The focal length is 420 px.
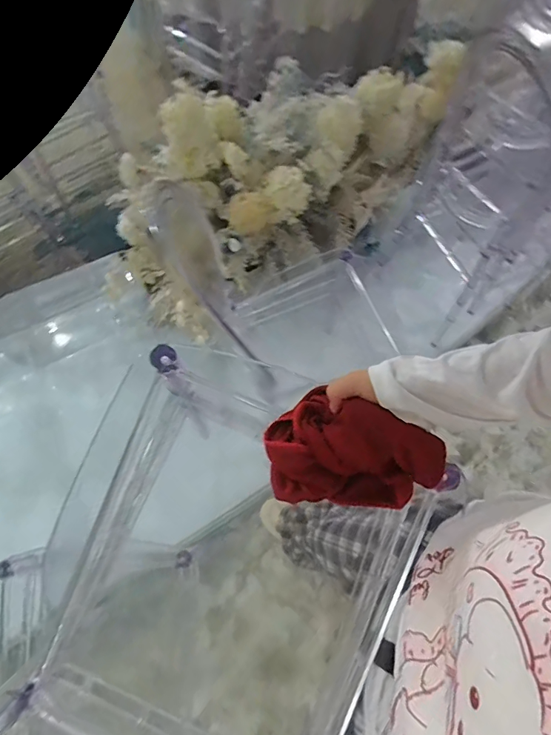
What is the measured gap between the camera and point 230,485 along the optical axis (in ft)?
4.23

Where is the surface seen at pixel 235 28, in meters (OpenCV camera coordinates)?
(-0.180, -1.507, 1.861)

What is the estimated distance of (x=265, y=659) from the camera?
46.48 inches

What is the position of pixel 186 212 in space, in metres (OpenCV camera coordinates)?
(-0.285, -0.495, 1.335)

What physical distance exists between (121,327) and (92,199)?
0.99 m

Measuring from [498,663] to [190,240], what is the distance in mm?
1369

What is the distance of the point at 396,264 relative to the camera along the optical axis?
1648 mm

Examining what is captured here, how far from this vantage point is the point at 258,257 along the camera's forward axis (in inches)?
57.64

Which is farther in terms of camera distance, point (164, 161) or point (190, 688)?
point (164, 161)

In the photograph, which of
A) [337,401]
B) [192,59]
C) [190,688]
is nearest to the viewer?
[337,401]

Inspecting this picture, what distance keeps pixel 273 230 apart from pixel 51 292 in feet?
3.42

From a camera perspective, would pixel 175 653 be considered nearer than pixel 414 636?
No

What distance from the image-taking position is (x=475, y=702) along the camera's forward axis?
0.18 m

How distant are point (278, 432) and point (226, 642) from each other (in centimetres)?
108.9

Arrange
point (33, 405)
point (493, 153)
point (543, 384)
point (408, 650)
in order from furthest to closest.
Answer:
point (33, 405)
point (493, 153)
point (543, 384)
point (408, 650)

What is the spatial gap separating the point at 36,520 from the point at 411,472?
1.39 m

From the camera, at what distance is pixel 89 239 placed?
7.258ft

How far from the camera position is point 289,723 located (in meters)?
1.12

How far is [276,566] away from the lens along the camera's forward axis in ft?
4.12

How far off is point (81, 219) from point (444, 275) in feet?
5.75

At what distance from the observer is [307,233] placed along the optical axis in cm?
149.3

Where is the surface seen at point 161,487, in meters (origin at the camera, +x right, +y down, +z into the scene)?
(-0.343, 0.361, 1.255)

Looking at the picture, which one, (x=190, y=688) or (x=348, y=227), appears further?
(x=348, y=227)
